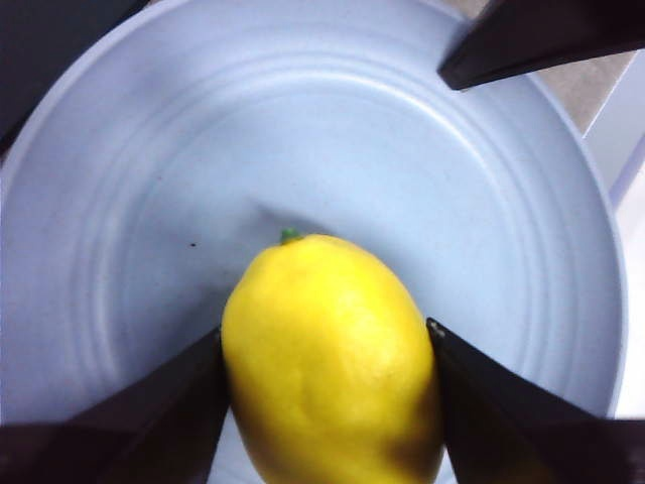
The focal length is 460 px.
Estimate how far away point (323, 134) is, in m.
0.18
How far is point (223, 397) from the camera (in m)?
0.11
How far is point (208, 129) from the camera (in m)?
0.17
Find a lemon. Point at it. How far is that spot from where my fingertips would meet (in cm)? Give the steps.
Where the fingertips would meet: pixel (329, 335), depth ≈ 13.3 cm
Lemon: pixel (328, 348), depth ≈ 10.0 cm
Forward = object depth - fingertip depth = 10.0 - 13.3 = -3.3 cm
Right of the fingertips ≈ 0.0 cm
Down from the fingertips ≈ -0.4 cm
Distance = √(forward² + right² + down²) = √((-3.3)² + 0.0² + (-0.4)²) = 3.3 cm
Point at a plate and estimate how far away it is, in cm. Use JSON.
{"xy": [223, 123], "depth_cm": 16.8}
